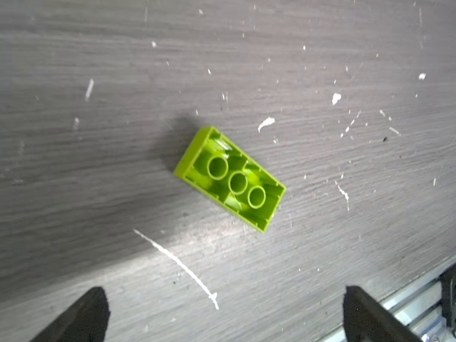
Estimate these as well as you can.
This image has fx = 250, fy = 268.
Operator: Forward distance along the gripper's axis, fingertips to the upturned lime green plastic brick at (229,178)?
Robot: 2.4 in.
